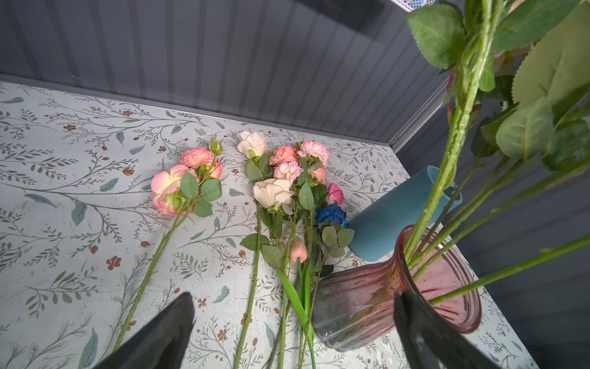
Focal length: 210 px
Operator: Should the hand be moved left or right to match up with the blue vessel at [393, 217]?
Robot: right
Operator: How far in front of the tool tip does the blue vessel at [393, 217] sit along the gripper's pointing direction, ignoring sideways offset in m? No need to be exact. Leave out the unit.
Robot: 0.24
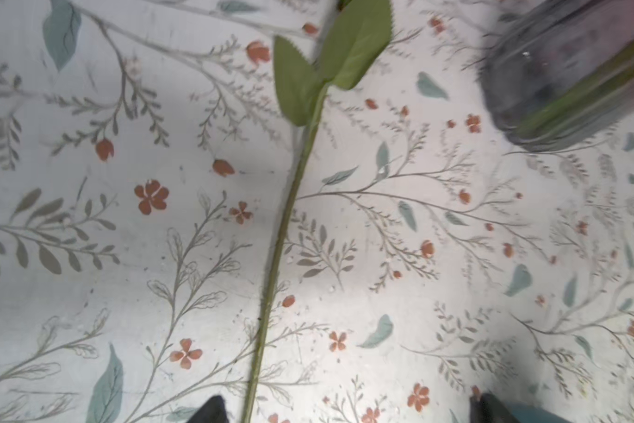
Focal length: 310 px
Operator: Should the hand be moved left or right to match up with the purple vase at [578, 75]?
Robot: right
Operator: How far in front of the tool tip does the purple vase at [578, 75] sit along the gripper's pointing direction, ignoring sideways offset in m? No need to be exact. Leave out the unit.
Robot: 0.16
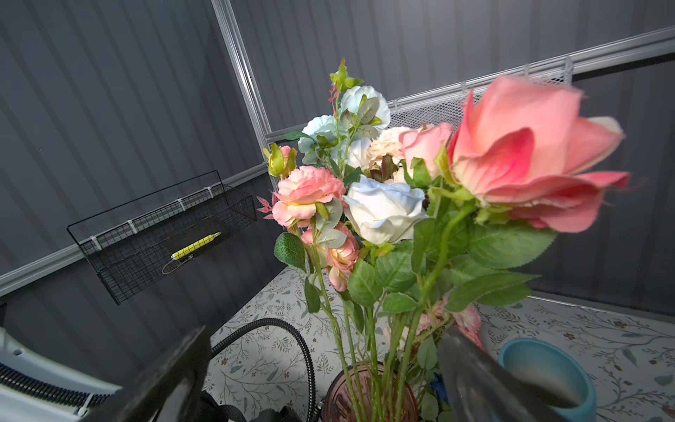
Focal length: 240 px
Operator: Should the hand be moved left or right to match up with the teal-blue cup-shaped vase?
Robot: right
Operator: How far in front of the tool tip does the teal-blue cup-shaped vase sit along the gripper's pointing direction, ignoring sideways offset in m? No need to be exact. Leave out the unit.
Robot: 0.10
